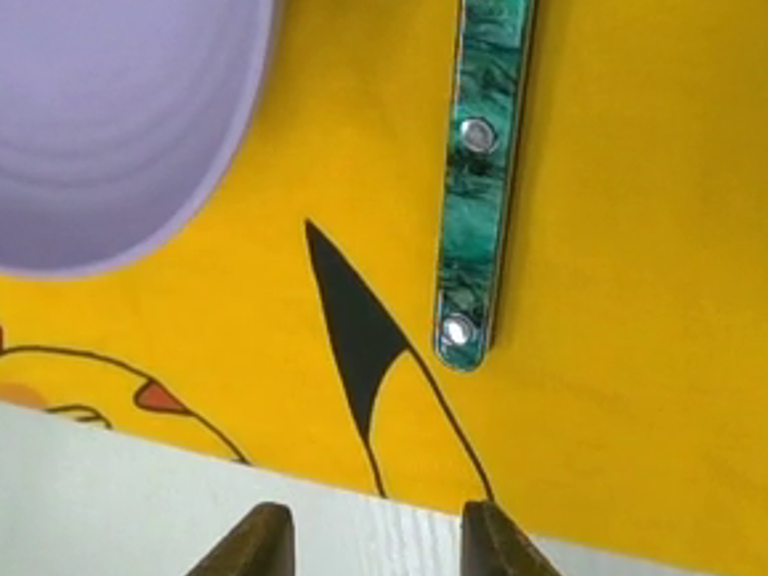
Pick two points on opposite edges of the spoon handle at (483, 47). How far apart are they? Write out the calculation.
Real size ≈ 1.2 cm
Edge pixels: (458, 45), (526, 52)
Apparent size = √((526 − 458)² + (52 − 45)²) = 68 px
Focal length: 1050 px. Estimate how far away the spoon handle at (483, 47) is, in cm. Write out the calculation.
Distance = focal length × real size ÷ apparent size = 1050 × 1.2 ÷ 68 = 18.5 cm
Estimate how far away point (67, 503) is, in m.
0.359
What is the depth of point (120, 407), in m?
0.306
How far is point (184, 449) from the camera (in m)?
0.304
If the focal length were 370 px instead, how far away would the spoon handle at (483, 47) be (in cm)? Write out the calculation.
Distance = focal length × real size ÷ apparent size = 370 × 1.2 ÷ 68 = 6.5 cm
